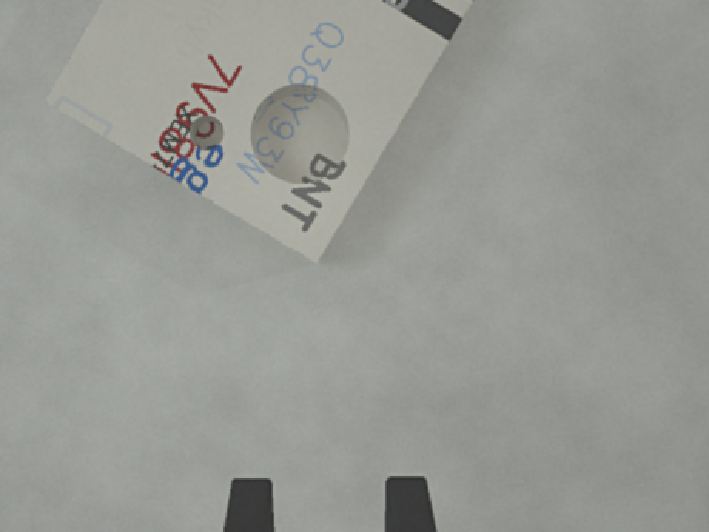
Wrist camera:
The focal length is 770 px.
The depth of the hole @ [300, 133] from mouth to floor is 0.021 m.
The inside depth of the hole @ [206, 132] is 0.015 m.
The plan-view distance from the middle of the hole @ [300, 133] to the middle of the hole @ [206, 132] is 0.037 m.
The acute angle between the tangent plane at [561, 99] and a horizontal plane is 0°.
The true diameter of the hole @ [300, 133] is 0.039 m.
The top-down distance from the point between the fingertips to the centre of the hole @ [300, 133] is 0.079 m.
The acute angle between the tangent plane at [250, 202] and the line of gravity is 90°.
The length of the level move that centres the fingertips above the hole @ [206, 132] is 0.091 m.
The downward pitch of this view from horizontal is 87°.
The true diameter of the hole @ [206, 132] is 0.014 m.
